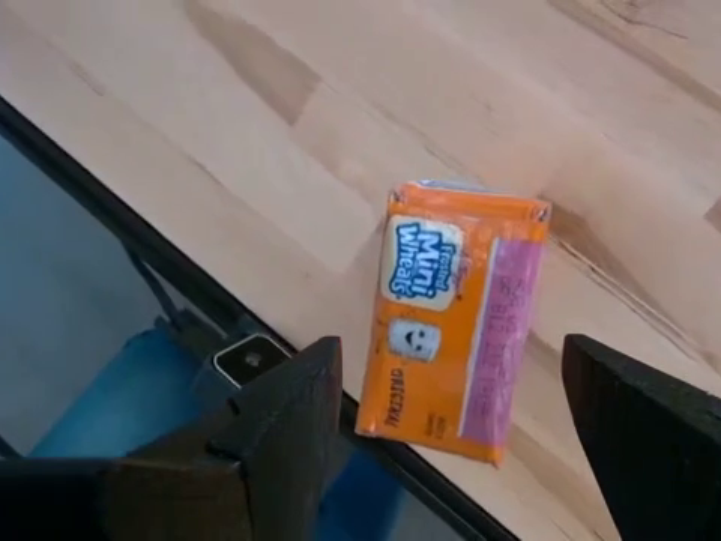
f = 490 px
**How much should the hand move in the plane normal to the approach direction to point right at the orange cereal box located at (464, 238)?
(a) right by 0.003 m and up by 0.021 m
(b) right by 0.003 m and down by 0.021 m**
(a)

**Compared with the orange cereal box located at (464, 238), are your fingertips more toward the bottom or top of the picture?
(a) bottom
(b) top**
(a)

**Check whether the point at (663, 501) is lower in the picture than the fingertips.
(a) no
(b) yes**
(b)

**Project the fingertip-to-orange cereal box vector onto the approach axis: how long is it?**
0.020 m

